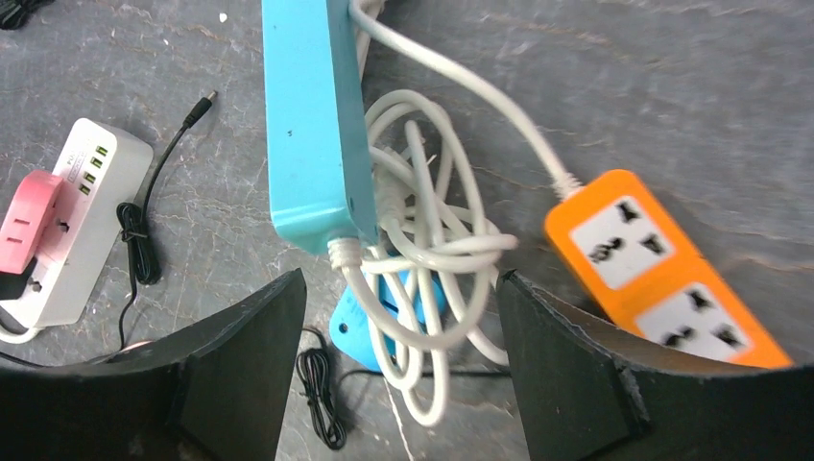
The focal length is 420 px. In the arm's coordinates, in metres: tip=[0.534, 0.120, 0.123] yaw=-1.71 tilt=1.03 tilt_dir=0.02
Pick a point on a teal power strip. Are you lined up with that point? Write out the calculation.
Teal power strip: at (306, 125)
Going straight down, the gripper lands at: (432, 279)
Offset right in the picture ≈ -0.038 m
Offset up in the picture ≈ 0.059 m
Picture right, in the arm's axes = (cos(yaw), sin(yaw)) = (cos(-1.71), sin(-1.71)) = (-0.139, -0.990)
Picture up, in the arm's axes = (-sin(yaw), cos(yaw)) = (0.990, -0.139)
Move = offset right × picture right + offset up × picture up = -0.038 × (-0.139, -0.990) + 0.059 × (0.990, -0.139) = (0.064, 0.029) m
New position = tip + move = (0.534, 0.120) + (0.064, 0.029) = (0.598, 0.149) m
Distance to move = √(0.064² + 0.029²) = 0.070 m
Lined up (within 0.02 m)? 0.070 ≥ 0.02, so no
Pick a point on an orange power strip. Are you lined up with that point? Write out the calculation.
Orange power strip: at (661, 269)
Going straight down, the gripper lands at: (432, 279)
Offset right in the picture ≈ 0.106 m
Offset up in the picture ≈ 0.005 m
Picture right, in the arm's axes = (cos(yaw), sin(yaw)) = (cos(-1.71), sin(-1.71)) = (-0.139, -0.990)
Picture up, in the arm's axes = (-sin(yaw), cos(yaw)) = (0.990, -0.139)
Move = offset right × picture right + offset up × picture up = 0.106 × (-0.139, -0.990) + 0.005 × (0.990, -0.139) = (-0.010, -0.106) m
New position = tip + move = (0.534, 0.120) + (-0.010, -0.106) = (0.524, 0.014) m
Distance to move = √((-0.010)² + (-0.106)²) = 0.106 m
Lined up (within 0.02 m)? 0.106 ≥ 0.02, so no
